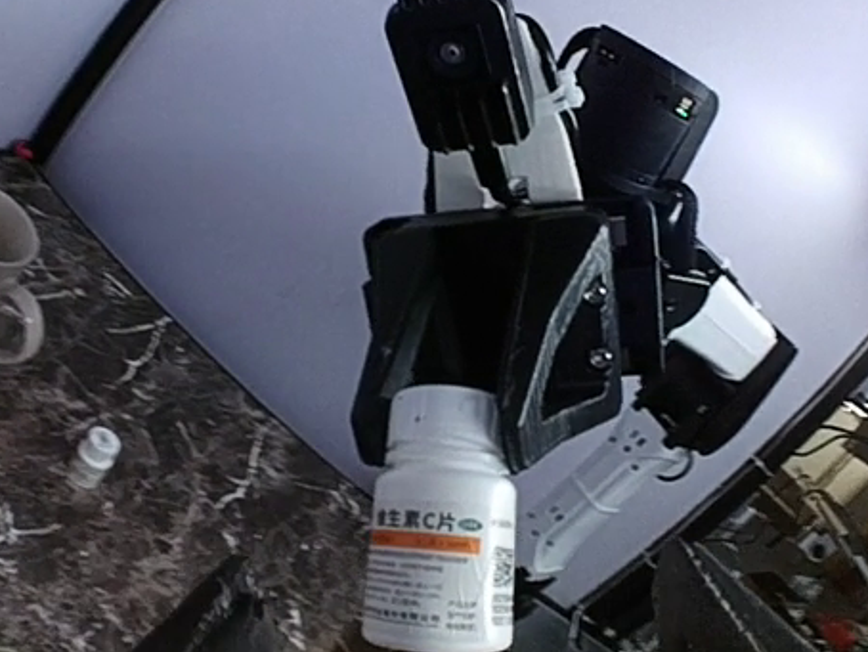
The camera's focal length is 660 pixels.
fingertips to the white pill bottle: 3 cm.
